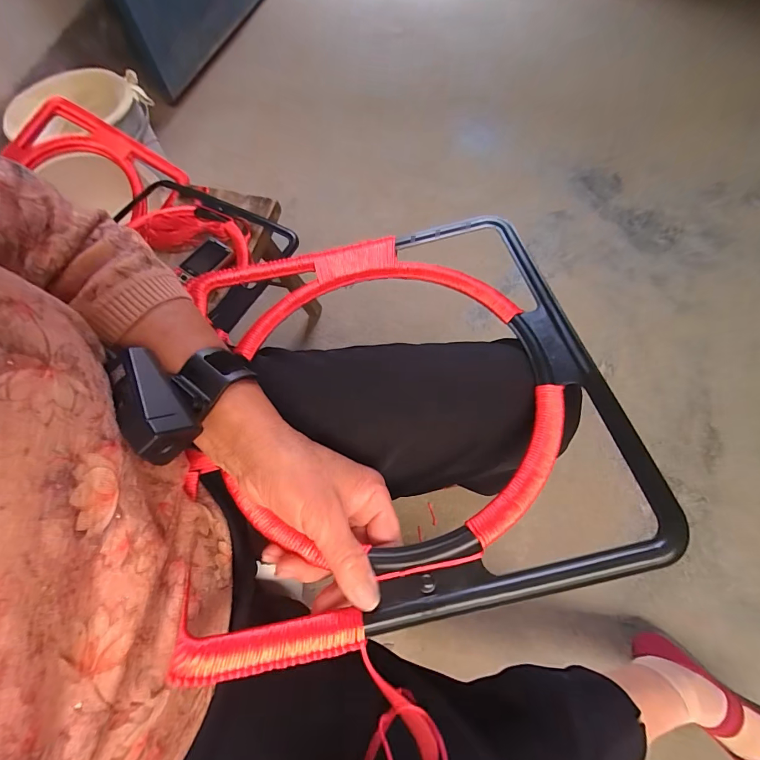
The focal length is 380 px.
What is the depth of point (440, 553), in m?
0.293
